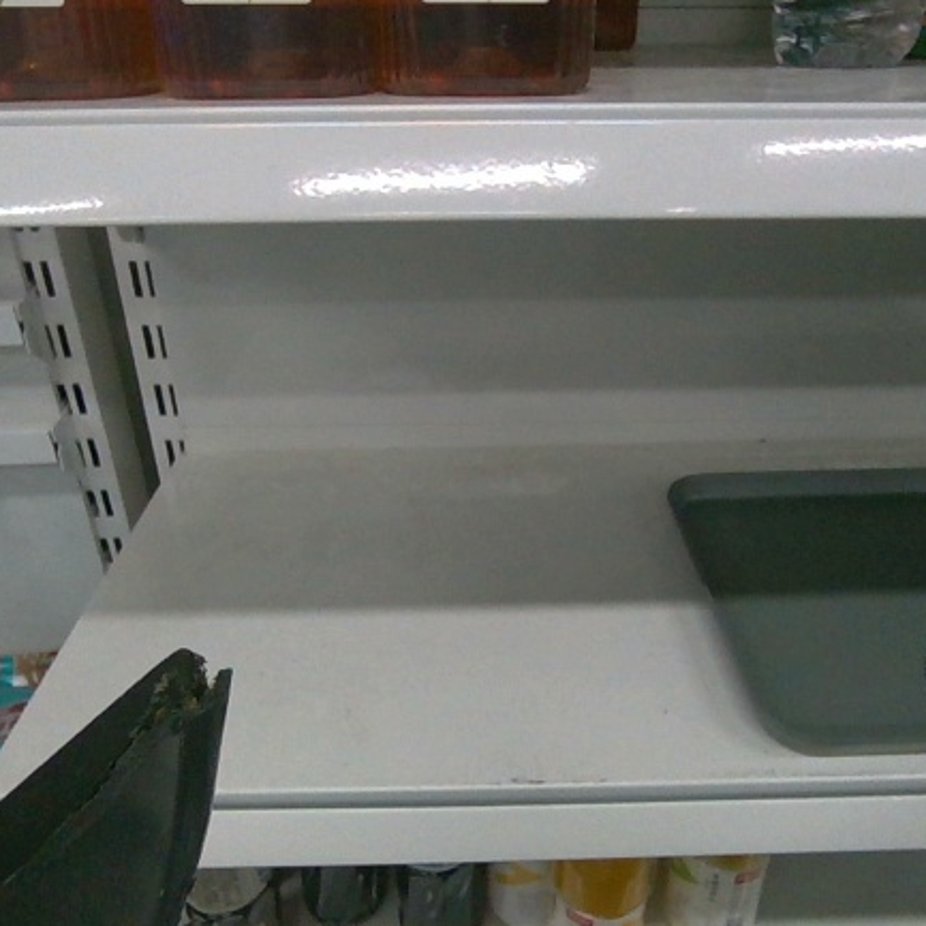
How much left-right adjustment before the fingers are lined up with the bottle at [850, 3] in centimeters? Tell me briefly.
=> Maybe 15.2 centimeters to the right.
My camera shows the bottle at [850, 3]; should I move up or down in this frame to point straight at it? Tell me briefly.
=> Up in the wrist-cam view.
how far do I still have to push forward to be even with the bottle at [850, 3]
In centimeters, please. Tell me briefly.
=> Close to 36.0 centimeters.
